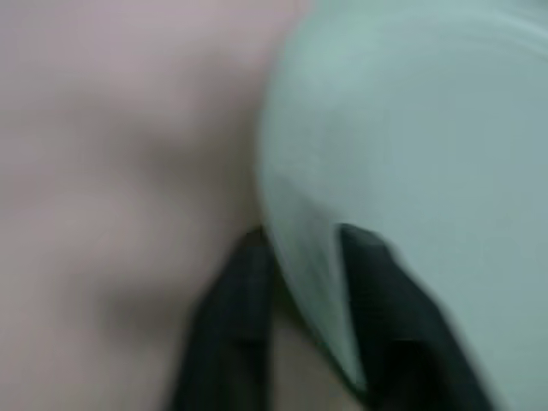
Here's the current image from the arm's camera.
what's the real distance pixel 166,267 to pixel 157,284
0.5 centimeters.
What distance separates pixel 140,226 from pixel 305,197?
5.0 centimeters.
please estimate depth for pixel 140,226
10.1 centimeters.
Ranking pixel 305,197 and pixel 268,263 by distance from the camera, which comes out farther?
Pixel 305,197.
